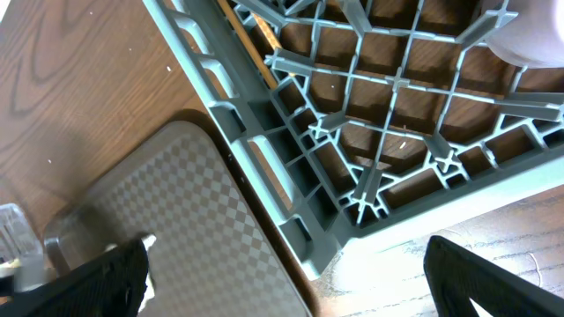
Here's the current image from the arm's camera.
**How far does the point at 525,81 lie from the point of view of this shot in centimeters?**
Roughly 21.0 centimetres

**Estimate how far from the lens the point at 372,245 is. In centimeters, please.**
Roughly 24.9 centimetres

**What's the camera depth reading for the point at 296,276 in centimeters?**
Roughly 32.1 centimetres

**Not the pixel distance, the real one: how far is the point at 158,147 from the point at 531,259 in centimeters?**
Roughly 38.9 centimetres

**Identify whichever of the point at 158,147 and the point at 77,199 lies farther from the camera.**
The point at 77,199

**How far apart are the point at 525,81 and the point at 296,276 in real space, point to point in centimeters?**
Roughly 27.4 centimetres

